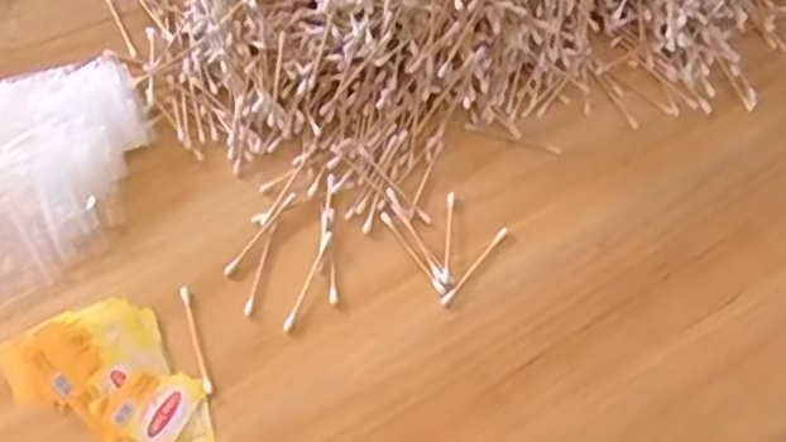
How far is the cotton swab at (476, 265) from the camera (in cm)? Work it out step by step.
Edges: (507, 229), (442, 305)
Real span ≈ 6.6 cm
Apparent span = √((507 - 442)² + (305 - 229)²) = 100 px
Focal length ≈ 840 px
Depth = focal length · real span / apparent span = 840 · 6.6 / 100 = 55.4 cm
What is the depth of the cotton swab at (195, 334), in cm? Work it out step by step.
Edges: (182, 285), (209, 395)
Real span ≈ 6.9 cm
Apparent span = √((209 - 182)² + (395 - 285)²) = 113 px
Depth = focal length · real span / apparent span = 840 · 6.9 / 113 = 51.3 cm
